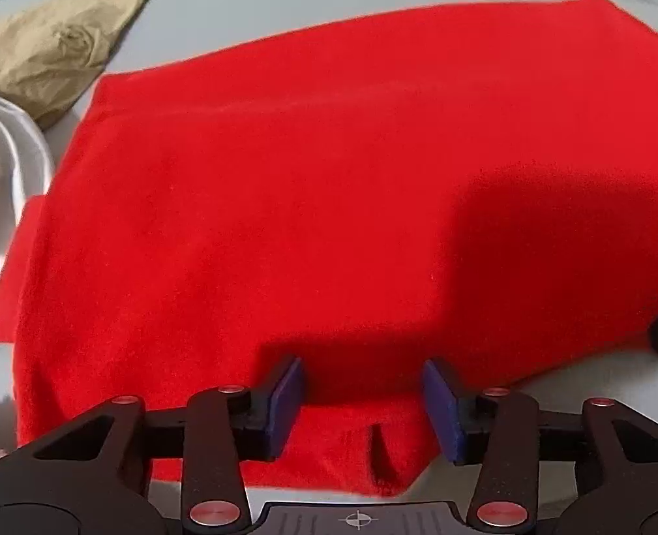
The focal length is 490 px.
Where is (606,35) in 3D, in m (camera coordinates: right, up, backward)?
(0.187, 0.159, -0.265)

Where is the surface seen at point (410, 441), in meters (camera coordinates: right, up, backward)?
(0.027, -0.060, -0.158)

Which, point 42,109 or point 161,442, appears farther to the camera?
point 42,109

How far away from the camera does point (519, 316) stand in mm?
173

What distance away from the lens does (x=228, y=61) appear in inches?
12.06

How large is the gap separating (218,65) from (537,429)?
299 millimetres

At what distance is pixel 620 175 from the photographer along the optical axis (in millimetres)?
196

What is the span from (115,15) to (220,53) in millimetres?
152

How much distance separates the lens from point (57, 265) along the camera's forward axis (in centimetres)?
18.6

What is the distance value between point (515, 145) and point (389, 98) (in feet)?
0.22

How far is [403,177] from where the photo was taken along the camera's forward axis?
0.674 feet

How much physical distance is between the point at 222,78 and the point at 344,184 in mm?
145

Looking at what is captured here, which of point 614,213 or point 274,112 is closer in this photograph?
point 614,213

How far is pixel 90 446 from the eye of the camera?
0.270 feet

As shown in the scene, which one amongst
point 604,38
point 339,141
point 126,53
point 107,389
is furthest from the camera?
point 126,53

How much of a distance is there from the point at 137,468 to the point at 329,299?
106 mm

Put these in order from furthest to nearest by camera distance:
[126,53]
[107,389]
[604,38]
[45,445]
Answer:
[126,53], [604,38], [107,389], [45,445]

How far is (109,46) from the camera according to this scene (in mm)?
346

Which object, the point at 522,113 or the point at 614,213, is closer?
the point at 614,213

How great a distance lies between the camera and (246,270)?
0.19m

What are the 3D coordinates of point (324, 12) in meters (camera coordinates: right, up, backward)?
(-0.006, 0.203, -0.351)

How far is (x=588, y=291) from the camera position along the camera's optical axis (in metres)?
0.17

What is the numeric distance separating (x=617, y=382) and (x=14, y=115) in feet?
1.15
